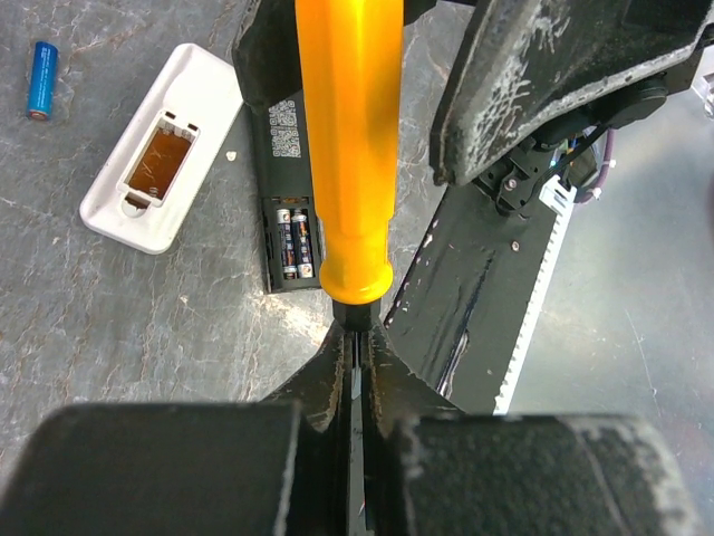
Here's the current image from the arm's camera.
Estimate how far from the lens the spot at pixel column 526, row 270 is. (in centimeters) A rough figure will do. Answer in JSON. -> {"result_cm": 38}
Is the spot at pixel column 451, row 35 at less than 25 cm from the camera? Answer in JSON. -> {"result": false}
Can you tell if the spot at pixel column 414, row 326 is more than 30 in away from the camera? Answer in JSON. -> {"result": false}
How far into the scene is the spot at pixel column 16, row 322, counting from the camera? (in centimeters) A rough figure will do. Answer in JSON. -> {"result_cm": 22}
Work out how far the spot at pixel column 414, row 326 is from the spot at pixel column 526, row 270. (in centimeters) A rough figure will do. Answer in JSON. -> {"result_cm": 13}
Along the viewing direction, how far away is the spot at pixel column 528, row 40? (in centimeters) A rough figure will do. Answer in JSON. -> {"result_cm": 7}
